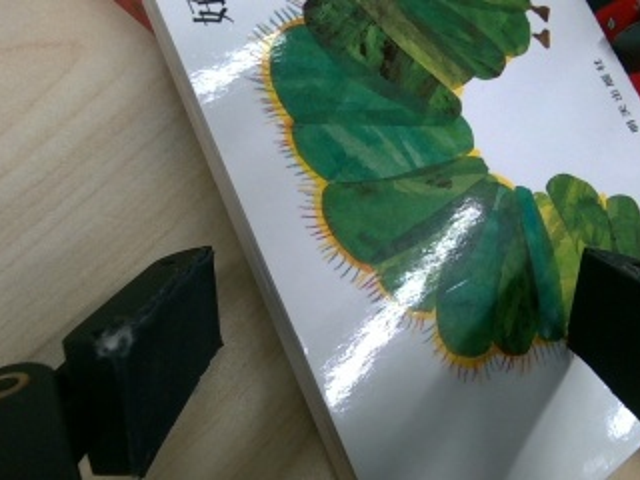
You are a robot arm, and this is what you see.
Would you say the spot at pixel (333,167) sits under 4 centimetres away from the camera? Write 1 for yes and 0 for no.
0
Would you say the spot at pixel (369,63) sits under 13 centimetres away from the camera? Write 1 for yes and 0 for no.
1
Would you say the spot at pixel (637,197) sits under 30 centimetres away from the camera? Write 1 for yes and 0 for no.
1
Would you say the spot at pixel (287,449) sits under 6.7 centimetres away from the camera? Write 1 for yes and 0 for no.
0
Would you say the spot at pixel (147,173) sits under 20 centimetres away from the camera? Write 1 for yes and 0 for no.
1
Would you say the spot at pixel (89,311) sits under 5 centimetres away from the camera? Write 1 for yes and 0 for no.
0
